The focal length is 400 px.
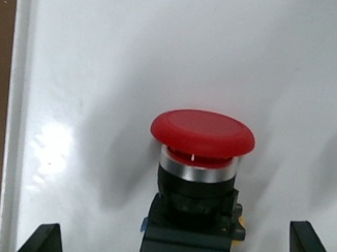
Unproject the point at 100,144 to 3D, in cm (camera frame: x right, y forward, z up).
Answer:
(-4.1, 25.3, -1.1)

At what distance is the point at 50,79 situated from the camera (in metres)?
0.247

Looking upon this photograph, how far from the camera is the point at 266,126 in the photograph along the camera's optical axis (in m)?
0.233

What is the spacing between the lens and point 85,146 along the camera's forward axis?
0.254 metres

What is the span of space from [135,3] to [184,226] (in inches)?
4.98

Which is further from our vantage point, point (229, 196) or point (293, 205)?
point (293, 205)

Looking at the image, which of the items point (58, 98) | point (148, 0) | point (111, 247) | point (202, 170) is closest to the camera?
point (202, 170)

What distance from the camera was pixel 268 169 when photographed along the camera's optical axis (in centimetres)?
24.2

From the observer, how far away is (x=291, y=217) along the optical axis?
0.247m

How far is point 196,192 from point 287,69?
0.086 meters

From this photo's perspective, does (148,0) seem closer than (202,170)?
No

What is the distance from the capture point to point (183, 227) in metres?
0.210

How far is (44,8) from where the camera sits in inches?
9.31

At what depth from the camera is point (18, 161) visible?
0.863 ft

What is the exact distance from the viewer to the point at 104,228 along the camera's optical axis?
0.268 meters

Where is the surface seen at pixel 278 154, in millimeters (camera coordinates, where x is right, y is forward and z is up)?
(66, 237, -17)

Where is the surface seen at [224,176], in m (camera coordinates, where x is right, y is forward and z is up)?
(0.029, 0.204, -0.025)

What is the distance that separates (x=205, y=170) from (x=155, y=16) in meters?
0.094

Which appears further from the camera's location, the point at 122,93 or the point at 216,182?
the point at 122,93

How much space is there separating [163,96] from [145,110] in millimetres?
14

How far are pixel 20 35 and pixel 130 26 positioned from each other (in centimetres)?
6.7

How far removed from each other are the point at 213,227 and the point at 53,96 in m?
0.123

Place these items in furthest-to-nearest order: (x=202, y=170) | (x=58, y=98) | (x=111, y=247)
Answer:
(x=111, y=247)
(x=58, y=98)
(x=202, y=170)
